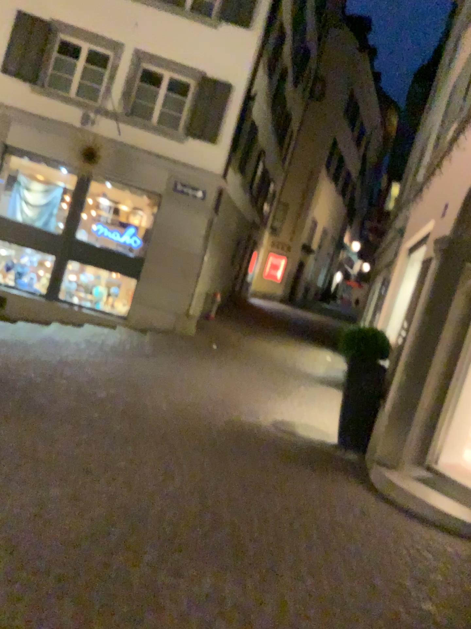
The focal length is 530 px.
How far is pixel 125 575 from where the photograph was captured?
2342 mm

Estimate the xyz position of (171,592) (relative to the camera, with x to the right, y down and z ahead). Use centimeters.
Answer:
(-28, 124, 230)

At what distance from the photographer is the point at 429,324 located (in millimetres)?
4906

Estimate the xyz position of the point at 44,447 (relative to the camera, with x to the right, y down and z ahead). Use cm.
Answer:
(-136, 99, 376)

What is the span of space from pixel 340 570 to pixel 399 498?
1804 millimetres

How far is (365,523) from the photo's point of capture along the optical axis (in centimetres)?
380

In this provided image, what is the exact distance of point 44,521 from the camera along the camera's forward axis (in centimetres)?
266

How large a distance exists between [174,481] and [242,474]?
73 cm

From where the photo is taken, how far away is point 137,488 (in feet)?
11.1

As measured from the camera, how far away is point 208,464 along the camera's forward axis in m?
4.26

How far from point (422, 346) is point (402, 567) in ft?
7.57

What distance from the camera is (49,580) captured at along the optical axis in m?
2.15

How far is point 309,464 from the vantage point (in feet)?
16.3

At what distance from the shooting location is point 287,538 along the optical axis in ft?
10.5

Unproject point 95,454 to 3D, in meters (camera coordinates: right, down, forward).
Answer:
(-1.02, 1.07, 3.85)
